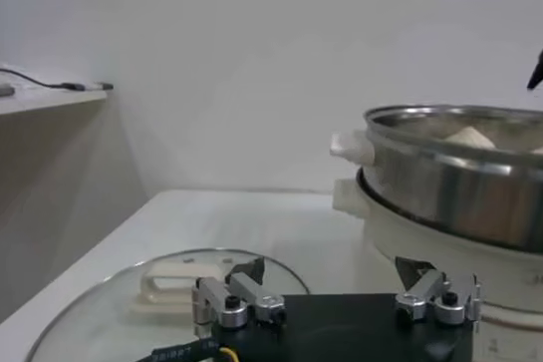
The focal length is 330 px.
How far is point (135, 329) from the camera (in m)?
0.350
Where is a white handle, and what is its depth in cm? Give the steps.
Pixel: (352, 147)
Endpoints: (330, 148), (373, 148)
Size in pixels = 373 − 330 = 43 px
Physical size ≈ 4.4 cm
Distance = focal length × physical size ÷ size in pixels = 330 × 4.4 ÷ 43 = 33.8 cm
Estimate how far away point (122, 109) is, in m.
0.683
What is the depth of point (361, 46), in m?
0.630
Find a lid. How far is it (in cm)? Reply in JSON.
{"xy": [99, 334], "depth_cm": 34.3}
